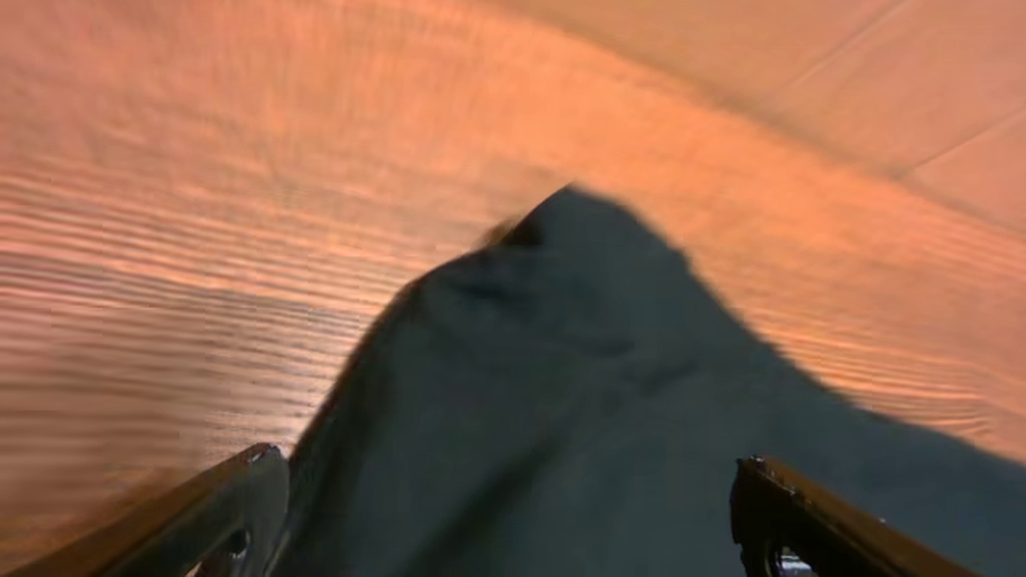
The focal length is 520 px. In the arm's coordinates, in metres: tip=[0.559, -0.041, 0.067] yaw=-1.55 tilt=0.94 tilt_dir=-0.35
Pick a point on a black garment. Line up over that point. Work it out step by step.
Black garment: at (561, 395)
Where the gripper would land: (404, 485)
Offset right in the image ≈ 0.054 m
Offset up in the image ≈ 0.031 m
Image right, in the arm's axes = (cos(yaw), sin(yaw)) = (cos(-1.55), sin(-1.55)) = (0.021, -1.000)
Image up, in the arm's axes = (-sin(yaw), cos(yaw)) = (1.000, 0.021)
Move = offset right · image right + offset up · image up = 0.054 · (0.021, -1.000) + 0.031 · (1.000, 0.021) = (0.032, -0.053) m
Goal = tip + move = (0.559, -0.041) + (0.032, -0.053) = (0.591, -0.094) m
Distance to move = √(0.032² + (-0.053)²) = 0.062 m
Lined up already (within 0.02 m)? 0.062 ≥ 0.02, so no
